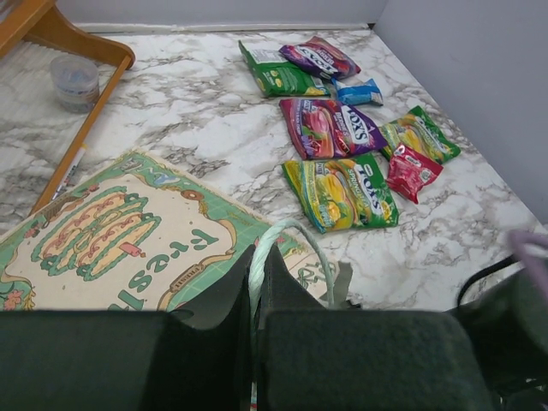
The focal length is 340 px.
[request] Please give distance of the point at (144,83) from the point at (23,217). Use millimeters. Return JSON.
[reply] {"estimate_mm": 290}
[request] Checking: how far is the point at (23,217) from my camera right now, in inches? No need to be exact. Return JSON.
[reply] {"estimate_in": 16}
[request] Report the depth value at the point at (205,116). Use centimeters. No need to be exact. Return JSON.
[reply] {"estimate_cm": 56}
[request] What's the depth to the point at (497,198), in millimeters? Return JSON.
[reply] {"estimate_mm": 665}
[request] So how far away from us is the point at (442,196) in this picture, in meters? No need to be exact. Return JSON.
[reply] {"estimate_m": 0.62}
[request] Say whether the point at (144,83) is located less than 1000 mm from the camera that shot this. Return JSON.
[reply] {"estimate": true}
